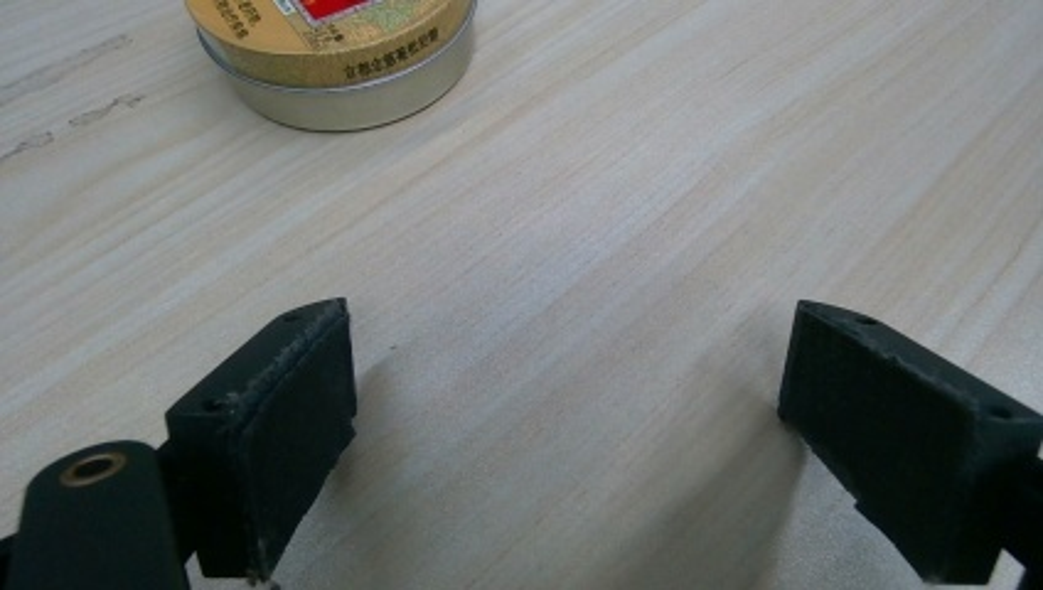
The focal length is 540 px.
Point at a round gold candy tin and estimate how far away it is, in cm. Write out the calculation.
Pixel: (335, 65)
Endpoints: (220, 65), (466, 65)
Apparent size = 466 - 220 = 246 px
Actual size ≈ 5.9 cm
Depth = focal length × actual size / apparent size = 540 × 5.9 / 246 = 13.0 cm
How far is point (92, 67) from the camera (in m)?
0.148
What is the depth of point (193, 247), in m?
0.121
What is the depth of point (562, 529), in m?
0.094
